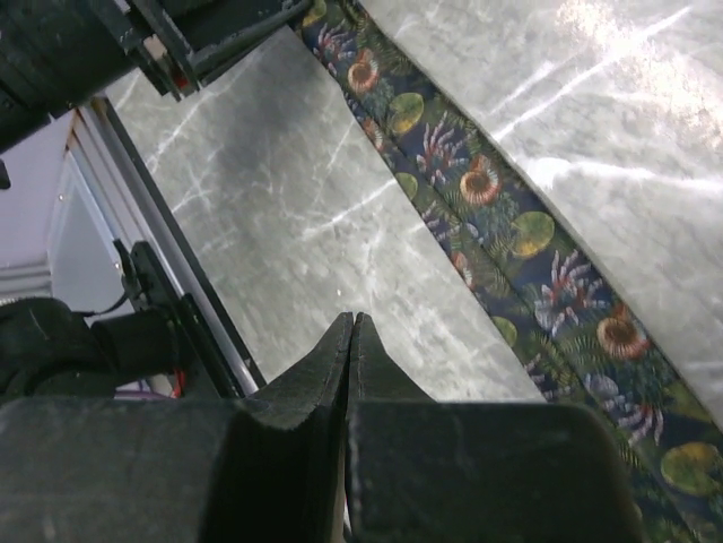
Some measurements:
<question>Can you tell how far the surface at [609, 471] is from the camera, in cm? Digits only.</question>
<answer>3.1</answer>
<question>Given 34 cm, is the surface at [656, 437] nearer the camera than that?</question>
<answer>yes</answer>
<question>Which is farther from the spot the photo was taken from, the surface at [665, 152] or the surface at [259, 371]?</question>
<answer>surface at [259, 371]</answer>
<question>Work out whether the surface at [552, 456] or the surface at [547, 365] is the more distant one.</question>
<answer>surface at [547, 365]</answer>
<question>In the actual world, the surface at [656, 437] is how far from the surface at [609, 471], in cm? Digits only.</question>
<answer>19.1</answer>
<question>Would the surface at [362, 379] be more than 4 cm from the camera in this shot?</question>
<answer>yes</answer>
